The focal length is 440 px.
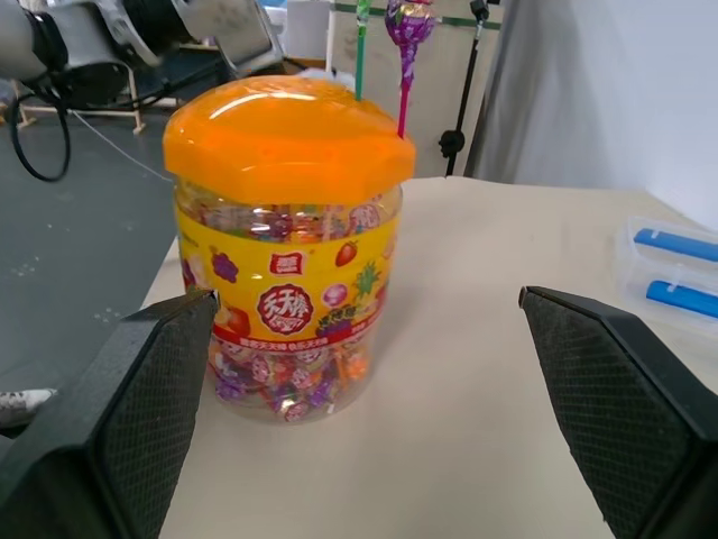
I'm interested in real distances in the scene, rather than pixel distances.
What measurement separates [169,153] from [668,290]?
1.585 ft

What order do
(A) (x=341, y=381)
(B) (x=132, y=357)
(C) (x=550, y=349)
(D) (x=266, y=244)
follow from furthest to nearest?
(A) (x=341, y=381)
(D) (x=266, y=244)
(C) (x=550, y=349)
(B) (x=132, y=357)

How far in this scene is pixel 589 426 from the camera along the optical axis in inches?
2.93

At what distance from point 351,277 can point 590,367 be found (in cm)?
18.3

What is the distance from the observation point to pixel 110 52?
0.333 metres

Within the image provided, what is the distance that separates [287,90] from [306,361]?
0.526 ft

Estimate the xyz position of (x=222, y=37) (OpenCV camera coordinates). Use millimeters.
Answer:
(-102, -181, 344)

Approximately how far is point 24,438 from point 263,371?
0.227 meters

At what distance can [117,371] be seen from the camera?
0.206 ft

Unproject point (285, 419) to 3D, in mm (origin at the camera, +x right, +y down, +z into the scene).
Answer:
(-47, 105, 308)

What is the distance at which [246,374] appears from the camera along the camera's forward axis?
28.0 centimetres

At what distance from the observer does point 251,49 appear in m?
0.363

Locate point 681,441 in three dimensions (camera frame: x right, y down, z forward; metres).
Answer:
(0.042, 0.022, 0.056)

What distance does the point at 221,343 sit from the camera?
267mm

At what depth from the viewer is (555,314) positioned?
0.295 feet

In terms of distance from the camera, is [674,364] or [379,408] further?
[379,408]

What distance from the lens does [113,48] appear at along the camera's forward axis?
0.333 metres

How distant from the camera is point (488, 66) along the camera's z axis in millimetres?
1028

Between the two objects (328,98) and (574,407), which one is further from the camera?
(328,98)

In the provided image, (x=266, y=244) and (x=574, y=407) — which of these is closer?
(x=574, y=407)

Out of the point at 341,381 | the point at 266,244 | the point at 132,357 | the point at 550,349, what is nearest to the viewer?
the point at 132,357

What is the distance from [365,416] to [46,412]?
281 mm

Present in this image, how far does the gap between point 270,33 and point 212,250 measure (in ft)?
0.759
